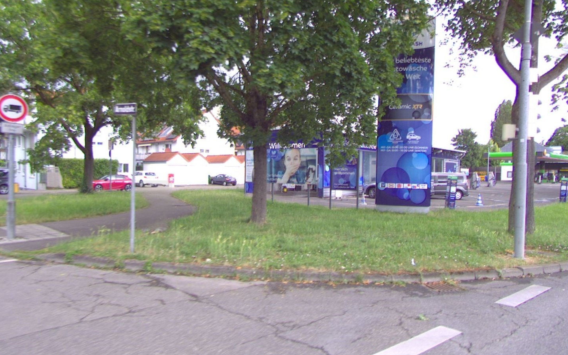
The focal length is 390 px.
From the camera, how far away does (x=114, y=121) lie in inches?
768

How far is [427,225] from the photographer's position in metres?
10.8

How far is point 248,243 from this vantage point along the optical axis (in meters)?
7.26

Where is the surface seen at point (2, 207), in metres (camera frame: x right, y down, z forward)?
(-8.83, 0.92, 11.89)

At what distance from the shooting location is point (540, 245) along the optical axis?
29.1ft

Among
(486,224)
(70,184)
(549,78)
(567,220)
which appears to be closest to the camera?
(549,78)

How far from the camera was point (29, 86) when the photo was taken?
1719cm

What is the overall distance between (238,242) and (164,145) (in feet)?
163

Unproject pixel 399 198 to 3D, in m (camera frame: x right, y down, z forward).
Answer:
(4.49, 0.78, 15.55)

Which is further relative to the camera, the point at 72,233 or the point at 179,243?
the point at 72,233

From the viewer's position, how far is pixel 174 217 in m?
12.1

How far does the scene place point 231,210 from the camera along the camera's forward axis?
12.5 meters

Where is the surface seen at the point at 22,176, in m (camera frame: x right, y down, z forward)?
(-28.05, -0.13, 40.78)

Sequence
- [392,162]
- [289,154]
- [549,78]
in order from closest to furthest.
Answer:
[549,78] < [392,162] < [289,154]

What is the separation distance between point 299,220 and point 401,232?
3.12 metres

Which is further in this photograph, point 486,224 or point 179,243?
point 486,224

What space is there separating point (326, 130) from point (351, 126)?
191 centimetres

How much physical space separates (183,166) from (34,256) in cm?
4023

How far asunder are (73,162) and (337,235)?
3068 centimetres

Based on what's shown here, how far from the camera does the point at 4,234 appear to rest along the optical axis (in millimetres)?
8640

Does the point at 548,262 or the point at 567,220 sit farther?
the point at 567,220

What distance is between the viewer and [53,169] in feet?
111

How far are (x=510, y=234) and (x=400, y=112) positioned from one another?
23.2 feet
